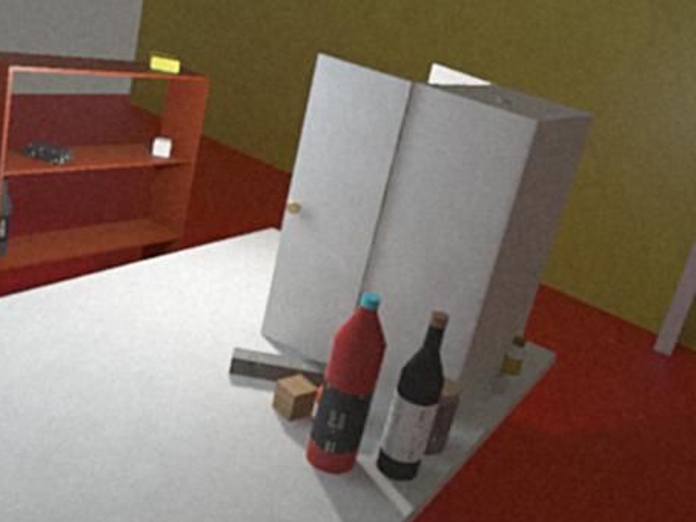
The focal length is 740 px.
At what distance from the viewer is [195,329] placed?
1.632m

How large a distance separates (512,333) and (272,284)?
0.564 meters

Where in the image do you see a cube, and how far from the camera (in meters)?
(294, 398), 1.368 meters

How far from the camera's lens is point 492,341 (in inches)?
62.07

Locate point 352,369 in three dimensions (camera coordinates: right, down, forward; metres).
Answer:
(0.008, 0.173, 1.202)

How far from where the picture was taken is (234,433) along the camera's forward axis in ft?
4.331

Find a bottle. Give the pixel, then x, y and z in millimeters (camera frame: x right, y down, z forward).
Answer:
(348, 390), at (1, 209, 1216)

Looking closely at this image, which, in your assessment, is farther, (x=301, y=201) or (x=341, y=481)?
(x=301, y=201)

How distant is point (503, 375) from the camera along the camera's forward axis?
5.649 ft

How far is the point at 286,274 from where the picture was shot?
5.259ft

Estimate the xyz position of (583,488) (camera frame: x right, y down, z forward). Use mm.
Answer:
(790, 766, 2494)

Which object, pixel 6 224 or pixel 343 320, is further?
pixel 6 224

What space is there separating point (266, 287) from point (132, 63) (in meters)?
0.783

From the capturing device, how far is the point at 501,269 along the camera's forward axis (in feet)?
4.678

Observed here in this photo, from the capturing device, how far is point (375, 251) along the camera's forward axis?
4.906ft

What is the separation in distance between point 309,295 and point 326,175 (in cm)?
26.1

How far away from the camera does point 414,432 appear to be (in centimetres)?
125.6

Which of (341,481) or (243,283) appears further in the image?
(243,283)

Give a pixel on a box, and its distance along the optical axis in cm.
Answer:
(275,366), 149.0 cm

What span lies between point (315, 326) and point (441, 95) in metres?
0.558
